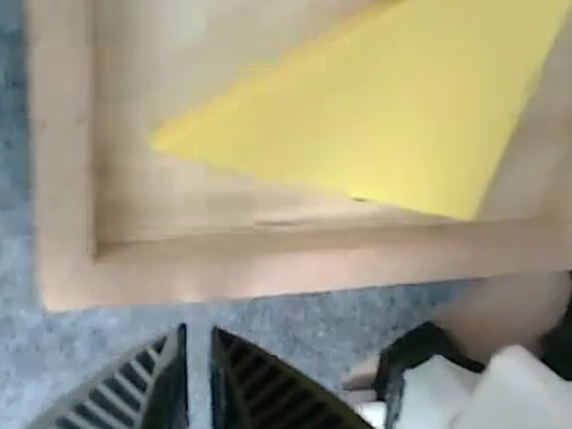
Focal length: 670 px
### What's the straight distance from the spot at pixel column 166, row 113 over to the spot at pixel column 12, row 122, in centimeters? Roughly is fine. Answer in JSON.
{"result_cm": 3}

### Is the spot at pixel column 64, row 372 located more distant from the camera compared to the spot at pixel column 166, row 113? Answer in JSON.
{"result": true}

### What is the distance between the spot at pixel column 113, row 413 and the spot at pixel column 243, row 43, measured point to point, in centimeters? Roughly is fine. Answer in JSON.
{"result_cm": 7}

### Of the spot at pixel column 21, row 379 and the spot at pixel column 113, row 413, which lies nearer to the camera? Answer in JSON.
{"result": "spot at pixel column 113, row 413"}

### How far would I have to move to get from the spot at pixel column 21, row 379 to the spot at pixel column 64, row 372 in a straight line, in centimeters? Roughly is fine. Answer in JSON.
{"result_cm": 1}

